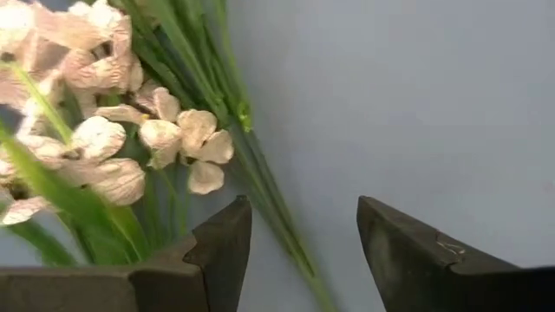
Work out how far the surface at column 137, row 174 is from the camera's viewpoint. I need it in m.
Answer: 0.106 m
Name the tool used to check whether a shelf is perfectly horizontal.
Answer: A spirit level
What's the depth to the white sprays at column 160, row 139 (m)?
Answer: 0.108 m
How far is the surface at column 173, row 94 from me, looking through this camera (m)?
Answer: 0.120 m
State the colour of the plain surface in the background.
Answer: The surface is a muted blue-grey.
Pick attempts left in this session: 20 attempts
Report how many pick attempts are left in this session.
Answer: 20 attempts
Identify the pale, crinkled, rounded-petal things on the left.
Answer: White flowers
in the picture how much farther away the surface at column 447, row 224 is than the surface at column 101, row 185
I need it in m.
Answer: 0.030 m
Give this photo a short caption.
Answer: Pale blooms and green stems near a gripper
